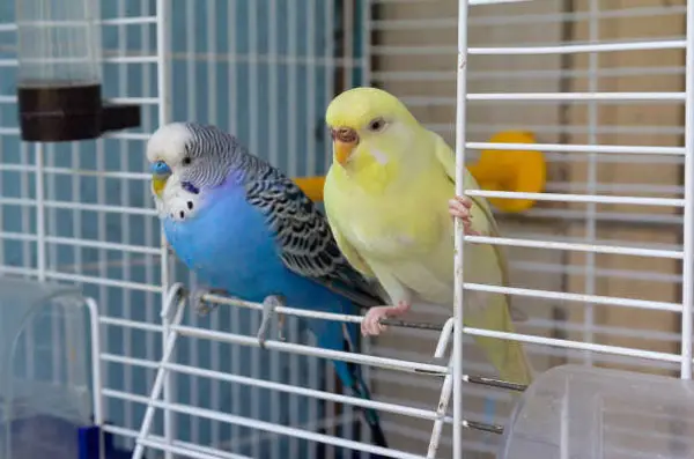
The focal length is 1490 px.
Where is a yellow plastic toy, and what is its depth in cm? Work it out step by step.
Pixel: (486, 172)
Edge pixels: (298, 186), (546, 168)
Apparent size = √((546 - 298)² + (186 - 168)²) = 249 px
Real size ≈ 12.9 cm
Depth = focal length · real size / apparent size = 1490 · 12.9 / 249 = 77.2 cm
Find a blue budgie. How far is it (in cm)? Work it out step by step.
Pixel: (256, 238)
Edge pixels: (156, 132), (385, 446)
Apparent size = √((385 - 156)² + (446 - 132)²) = 389 px
Real size ≈ 18.5 cm
Depth = focal length · real size / apparent size = 1490 · 18.5 / 389 = 70.9 cm
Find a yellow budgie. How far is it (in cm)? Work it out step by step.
Pixel: (412, 220)
Edge pixels: (338, 97), (516, 382)
Apparent size = √((516 - 338)² + (382 - 97)²) = 336 px
Real size ≈ 14.6 cm
Depth = focal length · real size / apparent size = 1490 · 14.6 / 336 = 64.7 cm
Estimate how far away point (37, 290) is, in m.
0.69
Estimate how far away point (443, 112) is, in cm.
86.4
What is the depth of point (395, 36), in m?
0.89
